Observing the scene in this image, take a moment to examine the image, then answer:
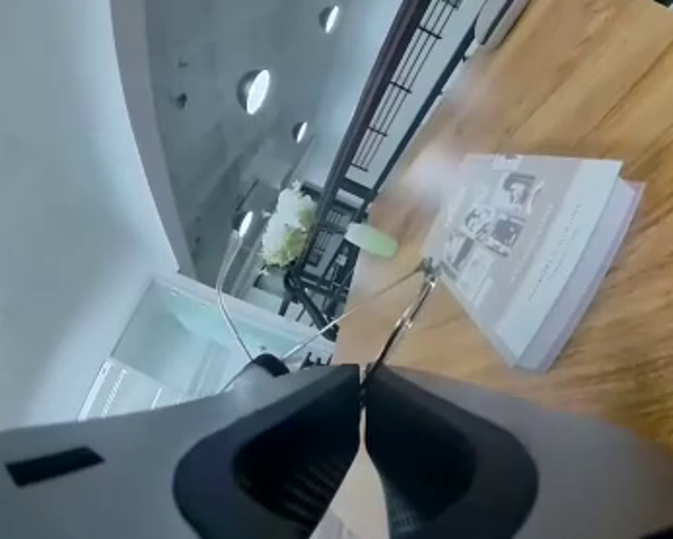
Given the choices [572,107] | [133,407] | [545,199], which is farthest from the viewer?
[133,407]

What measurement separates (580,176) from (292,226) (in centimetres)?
49.3

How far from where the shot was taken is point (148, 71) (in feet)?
3.95

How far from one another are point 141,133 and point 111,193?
3.219ft

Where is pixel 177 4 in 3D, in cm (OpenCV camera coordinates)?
(-164.8, -252.3, 204.8)

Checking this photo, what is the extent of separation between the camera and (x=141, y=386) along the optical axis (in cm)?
250.2

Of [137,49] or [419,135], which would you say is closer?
[419,135]

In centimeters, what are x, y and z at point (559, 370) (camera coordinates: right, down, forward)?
(17.0, 8.5, 19.2)

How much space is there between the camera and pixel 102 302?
2606 mm

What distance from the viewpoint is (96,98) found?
4.034ft

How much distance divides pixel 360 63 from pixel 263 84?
3307mm

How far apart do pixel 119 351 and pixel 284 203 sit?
3.13 meters

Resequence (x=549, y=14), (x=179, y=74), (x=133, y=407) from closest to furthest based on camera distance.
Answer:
(x=549, y=14), (x=133, y=407), (x=179, y=74)

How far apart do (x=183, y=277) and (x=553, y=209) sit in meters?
3.24

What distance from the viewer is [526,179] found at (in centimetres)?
24.4

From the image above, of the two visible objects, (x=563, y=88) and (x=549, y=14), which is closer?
(x=563, y=88)

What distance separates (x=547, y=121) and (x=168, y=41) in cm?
352.1

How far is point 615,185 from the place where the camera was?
14.9 cm

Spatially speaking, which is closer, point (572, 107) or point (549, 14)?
point (572, 107)

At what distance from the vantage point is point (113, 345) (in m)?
2.55

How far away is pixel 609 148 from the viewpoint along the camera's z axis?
0.608 ft

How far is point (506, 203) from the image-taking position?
26.6 cm

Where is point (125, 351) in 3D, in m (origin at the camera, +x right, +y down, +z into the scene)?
(-2.226, 0.915, 2.809)
